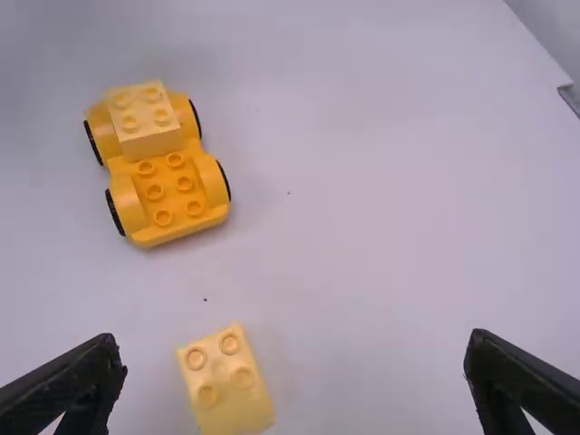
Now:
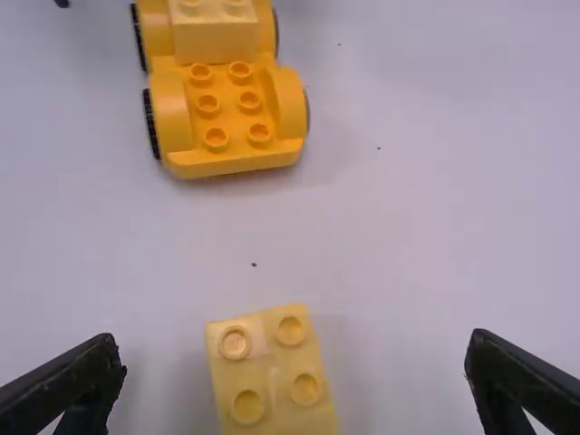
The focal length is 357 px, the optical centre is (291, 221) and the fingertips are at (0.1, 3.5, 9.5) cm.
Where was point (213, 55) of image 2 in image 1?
[153, 152]
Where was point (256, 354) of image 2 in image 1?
[210, 362]
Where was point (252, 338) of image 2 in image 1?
[206, 352]
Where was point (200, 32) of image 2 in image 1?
[140, 141]
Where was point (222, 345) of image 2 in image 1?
[187, 360]
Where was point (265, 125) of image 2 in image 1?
[198, 200]
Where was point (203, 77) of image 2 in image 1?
[148, 170]
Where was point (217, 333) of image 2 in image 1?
[182, 353]
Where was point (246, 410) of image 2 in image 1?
[205, 399]
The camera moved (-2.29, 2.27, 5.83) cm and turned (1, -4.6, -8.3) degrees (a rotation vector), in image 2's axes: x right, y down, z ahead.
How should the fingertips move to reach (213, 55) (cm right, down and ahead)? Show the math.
In image 1: (153, 152)
Lens distortion: small
With the camera's turn undone = (153, 152) rotated by (-1, 4.6, 8.3) degrees = (196, 144)
Shift in y = 144 − 55 = 89 px
Pixels from centre = 144 − 221 = -77 px
Depth = (focal length × move down − pixels from centre × move ahead) / shift = (357 × 2.27 − (-77) × 5.83) / 89 = (810.39 − (-448.91)) / 89 = 1259.3 / 89 = 14.1 cm
Right of the camera = (x − centre x) × depth / focal length = (213 − 291) × 14.1 / 357 = -3.1 cm
Down from the camera = (y − centre y) × depth / focal length = (55 − 221) × 14.1 / 357 = -6.6 cm
Offset = (right, down, depth) − fingertips = (-3.1, -6.6, 14.1) − (0.1, 3.5, 9.5) = (-3.2, -10.1, 4.6) cm
Would closing now pinch that exact spot? no
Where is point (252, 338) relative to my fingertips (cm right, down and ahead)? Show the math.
In image 1: (206, 352)
Lens distortion: small
With the camera's turn undone = (206, 352) rotated by (-1, 4.6, 8.3) degrees = (217, 345)
Shift in x = 217 − 252 = -35 px
Pixels from centre = 217 − 291 = -74 px
Depth = (focal length × move right − pixels from centre × move ahead) / shift = (357 × (-2.29) − (-74) × 5.83) / (-35) = (-817.53 − (-431.42)) / (-35) = -386.11 / (-35) = 11.0 cm
Right of the camera = (x − centre x) × depth / focal length = (252 − 291) × 11.0 / 357 = -1.2 cm
Down from the camera = (y − centre y) × depth / focal length = (338 − 221) × 11.0 / 357 = 3.6 cm
Offset = (right, down, depth) − fingertips = (-1.2, 3.6, 11.0) − (0.1, 3.5, 9.5) = (-1.3, 0.1, 1.5) cm
Would closing now pinch that exact spot? maybe
